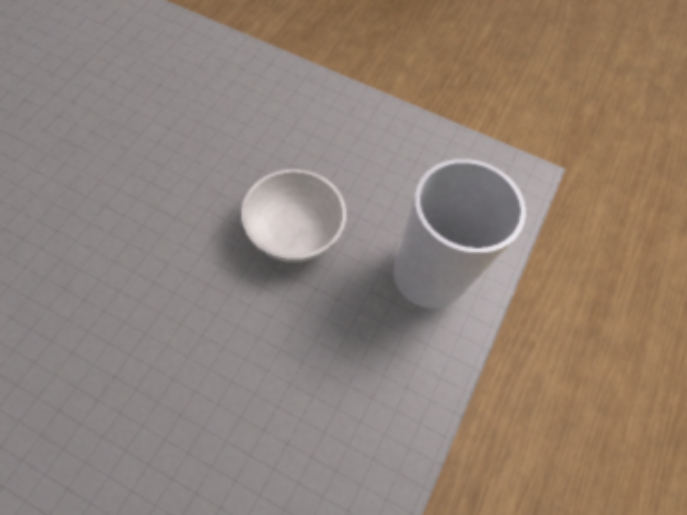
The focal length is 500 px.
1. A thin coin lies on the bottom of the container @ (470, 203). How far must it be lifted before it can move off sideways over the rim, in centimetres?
10.2
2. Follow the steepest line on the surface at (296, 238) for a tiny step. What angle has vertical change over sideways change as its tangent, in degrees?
0
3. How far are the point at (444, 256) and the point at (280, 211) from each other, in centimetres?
16.7
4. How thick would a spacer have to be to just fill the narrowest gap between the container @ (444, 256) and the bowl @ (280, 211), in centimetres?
4.7
